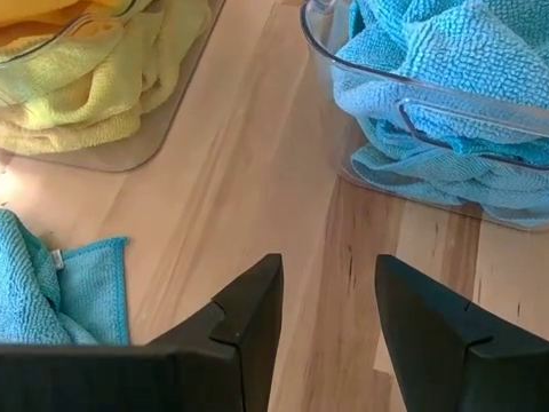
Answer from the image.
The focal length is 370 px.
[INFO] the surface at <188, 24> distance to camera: 0.288 m
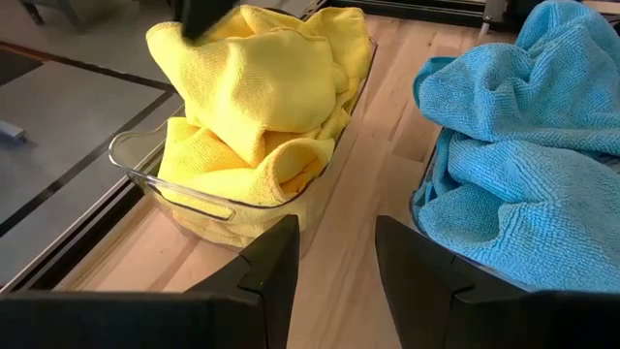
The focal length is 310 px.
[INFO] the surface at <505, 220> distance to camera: 0.163 m
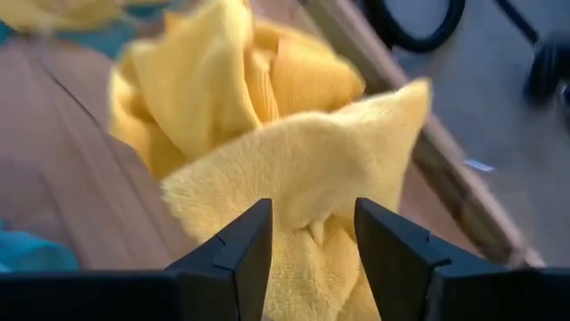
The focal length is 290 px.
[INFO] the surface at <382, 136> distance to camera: 0.155 m
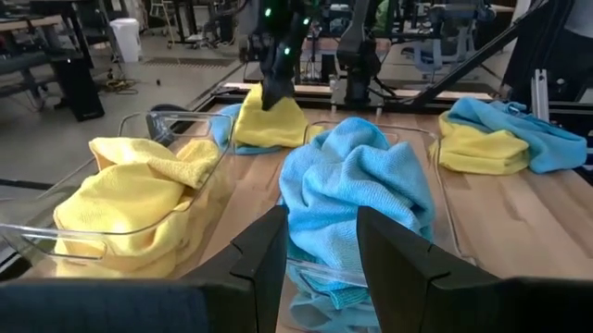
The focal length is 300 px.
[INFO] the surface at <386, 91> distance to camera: 0.761 m
